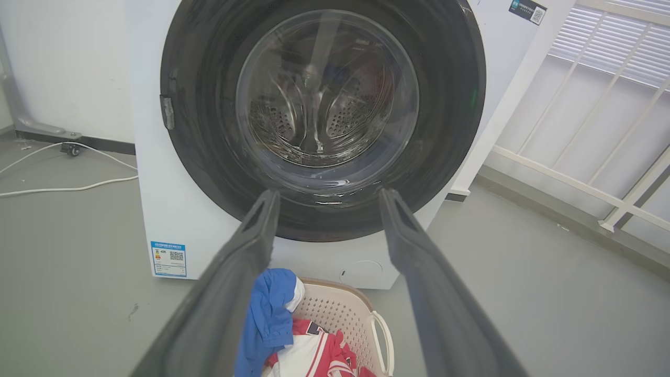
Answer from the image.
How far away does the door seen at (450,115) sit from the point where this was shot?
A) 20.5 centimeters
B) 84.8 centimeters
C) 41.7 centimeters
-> C) 41.7 centimeters
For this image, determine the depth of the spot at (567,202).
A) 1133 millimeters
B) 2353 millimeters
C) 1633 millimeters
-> C) 1633 millimeters
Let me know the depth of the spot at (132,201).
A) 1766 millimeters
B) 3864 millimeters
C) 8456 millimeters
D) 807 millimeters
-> D) 807 millimeters
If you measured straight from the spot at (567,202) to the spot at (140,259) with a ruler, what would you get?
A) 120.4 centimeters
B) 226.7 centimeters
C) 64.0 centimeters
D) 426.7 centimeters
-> B) 226.7 centimeters
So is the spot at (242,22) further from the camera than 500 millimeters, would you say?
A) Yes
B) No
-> B) No
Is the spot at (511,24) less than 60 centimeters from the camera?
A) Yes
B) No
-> A) Yes
